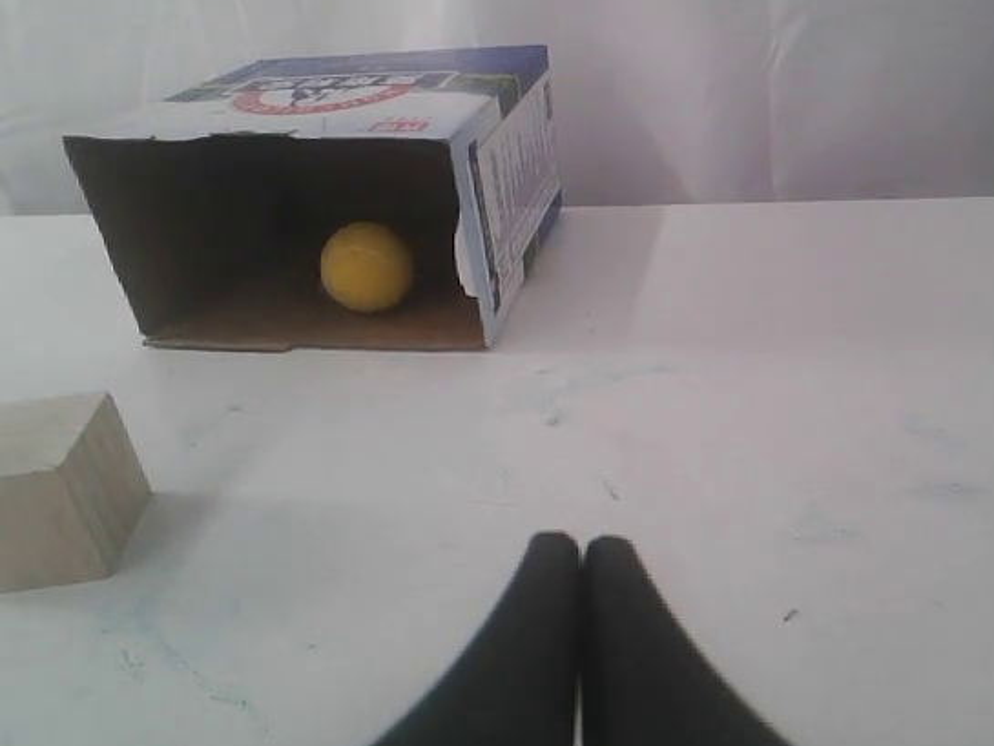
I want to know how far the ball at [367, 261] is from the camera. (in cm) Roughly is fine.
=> ~58cm
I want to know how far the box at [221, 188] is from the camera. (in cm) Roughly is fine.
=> ~66cm
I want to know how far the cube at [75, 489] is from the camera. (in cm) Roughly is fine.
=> ~38cm
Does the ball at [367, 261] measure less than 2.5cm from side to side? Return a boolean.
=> False
